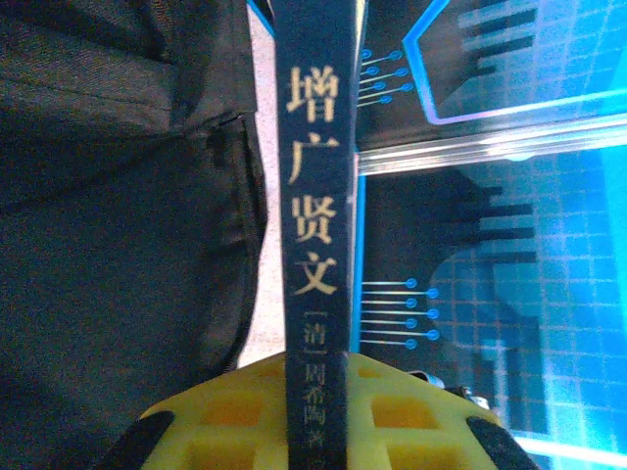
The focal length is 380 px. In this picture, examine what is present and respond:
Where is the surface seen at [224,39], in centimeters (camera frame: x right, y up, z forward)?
(-5.6, 12.4, 24.1)

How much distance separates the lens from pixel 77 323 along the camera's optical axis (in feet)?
0.591

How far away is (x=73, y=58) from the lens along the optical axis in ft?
0.490

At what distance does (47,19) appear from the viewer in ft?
0.475

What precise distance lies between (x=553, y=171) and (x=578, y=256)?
0.154 metres

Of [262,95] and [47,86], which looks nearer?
[47,86]

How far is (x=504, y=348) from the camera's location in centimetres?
62.3

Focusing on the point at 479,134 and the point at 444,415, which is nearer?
the point at 444,415

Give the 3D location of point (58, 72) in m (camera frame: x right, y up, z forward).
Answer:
(-0.099, 0.063, 0.147)

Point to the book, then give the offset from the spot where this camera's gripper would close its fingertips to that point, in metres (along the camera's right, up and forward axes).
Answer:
(313, 148), offset (-0.001, 0.045, -0.046)

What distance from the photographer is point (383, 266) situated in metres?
0.748

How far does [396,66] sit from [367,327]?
45.8 cm

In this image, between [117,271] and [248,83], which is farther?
[248,83]

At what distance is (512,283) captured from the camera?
644 mm

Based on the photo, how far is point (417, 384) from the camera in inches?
2.90

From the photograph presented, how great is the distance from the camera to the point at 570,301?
60.2cm

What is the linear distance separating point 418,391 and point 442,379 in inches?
25.53

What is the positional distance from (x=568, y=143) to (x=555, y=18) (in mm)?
268

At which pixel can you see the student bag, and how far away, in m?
[108, 245], 0.197 m
